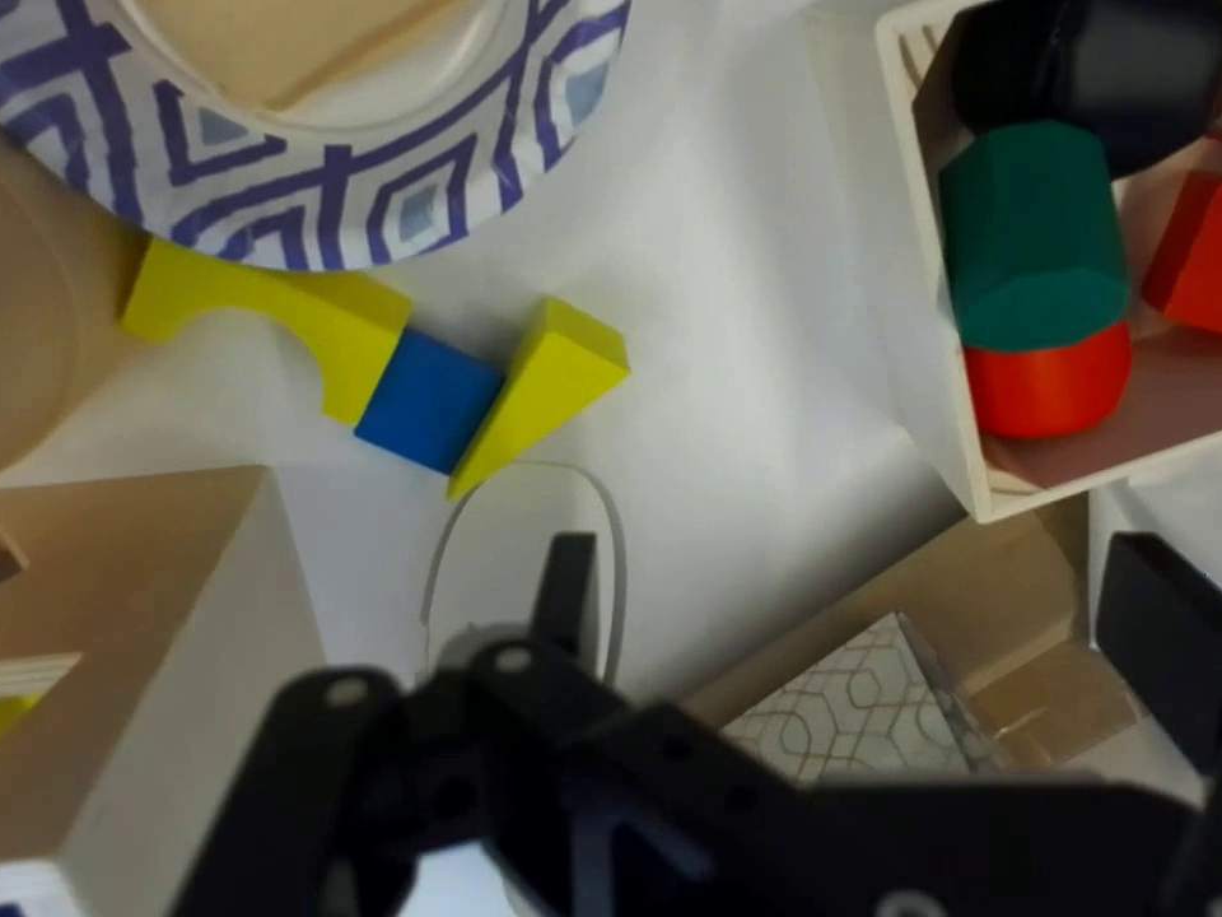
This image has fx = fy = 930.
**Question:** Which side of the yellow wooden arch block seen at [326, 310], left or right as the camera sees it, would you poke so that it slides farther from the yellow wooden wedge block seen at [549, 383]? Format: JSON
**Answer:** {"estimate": "right"}

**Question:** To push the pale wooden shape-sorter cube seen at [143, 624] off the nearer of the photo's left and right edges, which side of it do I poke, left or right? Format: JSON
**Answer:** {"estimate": "right"}

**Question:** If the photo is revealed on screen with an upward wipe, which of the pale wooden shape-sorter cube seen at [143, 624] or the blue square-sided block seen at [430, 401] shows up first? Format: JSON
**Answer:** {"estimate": "the pale wooden shape-sorter cube"}

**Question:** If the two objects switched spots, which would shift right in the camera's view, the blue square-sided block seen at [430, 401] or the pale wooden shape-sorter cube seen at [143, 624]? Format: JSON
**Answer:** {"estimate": "the pale wooden shape-sorter cube"}

